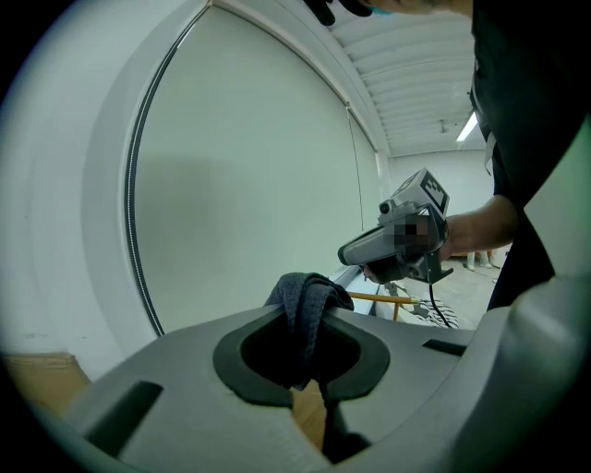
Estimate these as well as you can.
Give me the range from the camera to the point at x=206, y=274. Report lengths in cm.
37.3
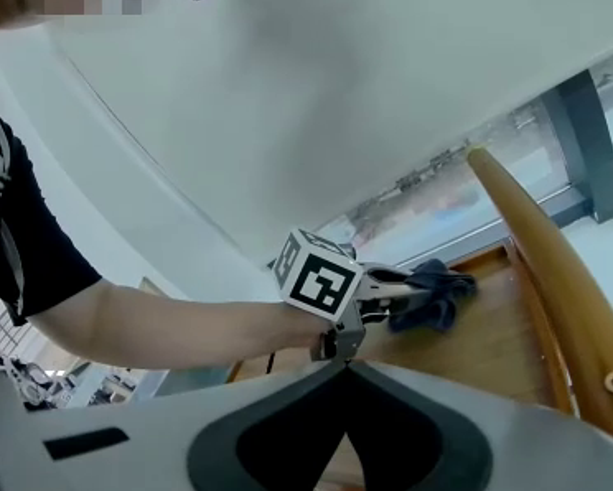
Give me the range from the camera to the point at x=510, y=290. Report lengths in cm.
22.8
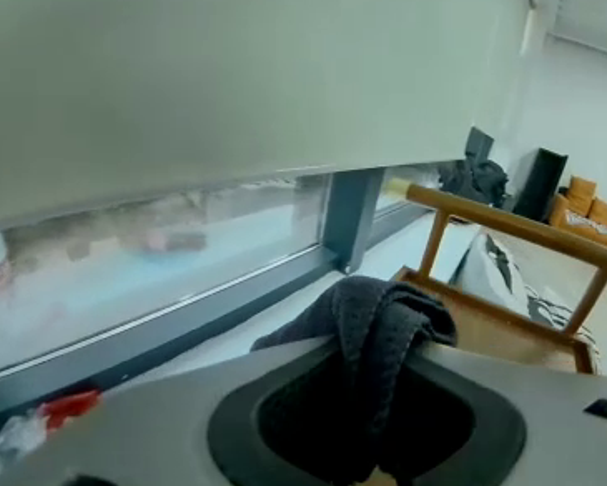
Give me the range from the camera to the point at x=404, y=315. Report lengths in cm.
9.2
